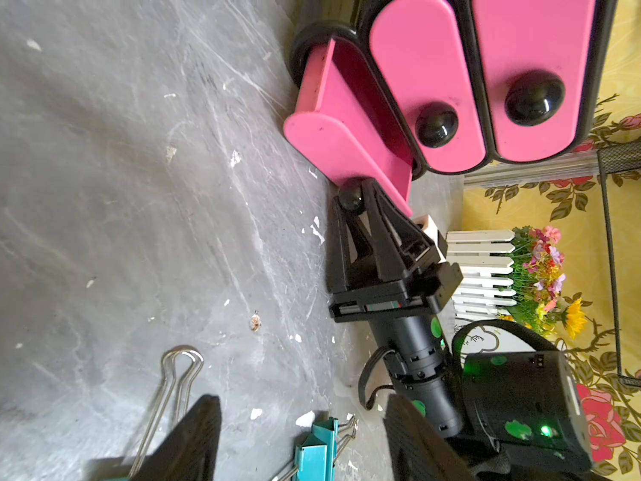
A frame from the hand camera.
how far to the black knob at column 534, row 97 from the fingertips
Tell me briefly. 21.8 cm from the fingertips.
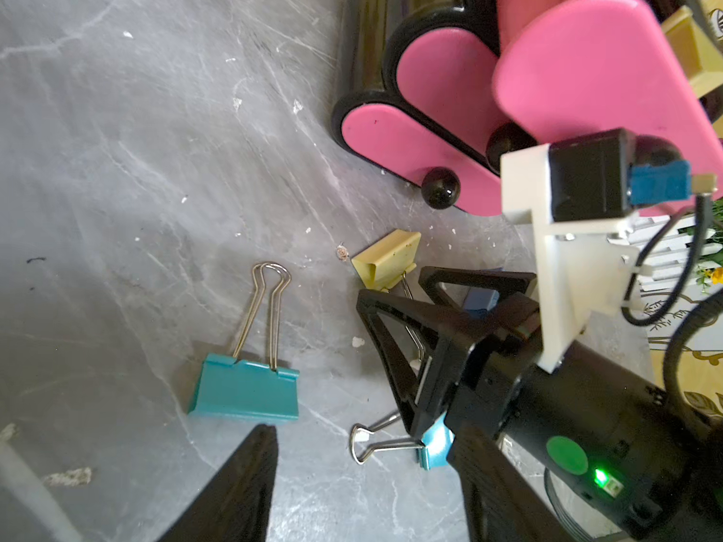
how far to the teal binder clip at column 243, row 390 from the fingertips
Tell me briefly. 8.9 cm from the fingertips.
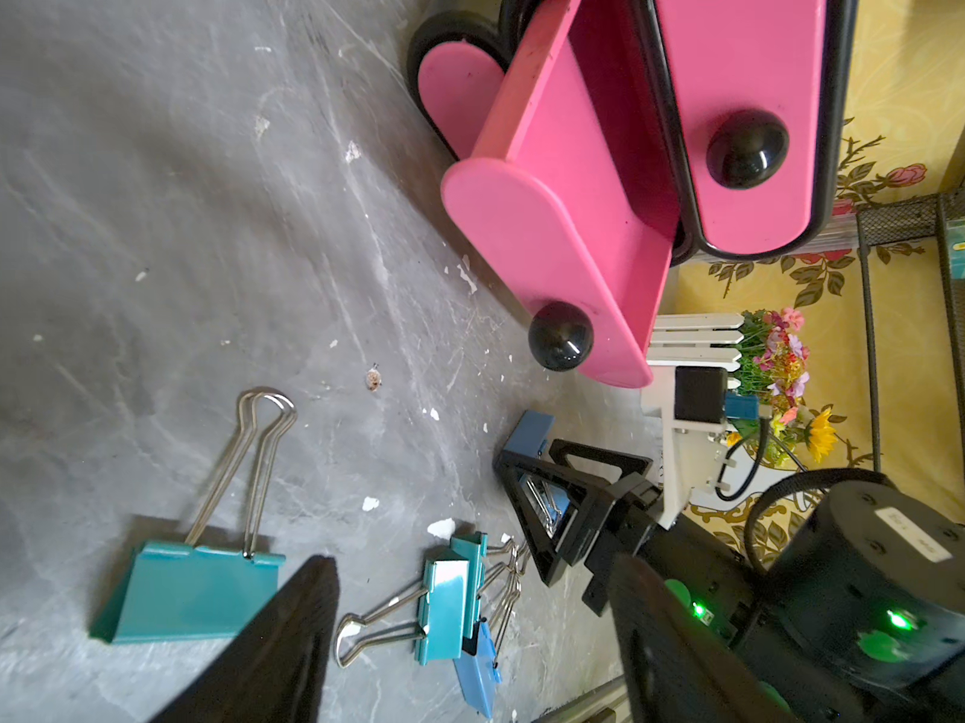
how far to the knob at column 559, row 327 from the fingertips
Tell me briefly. 11.2 cm from the fingertips.
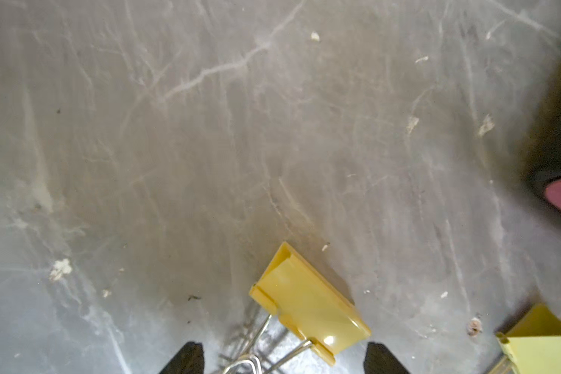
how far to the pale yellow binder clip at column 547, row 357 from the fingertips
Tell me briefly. 15.4 cm from the fingertips.
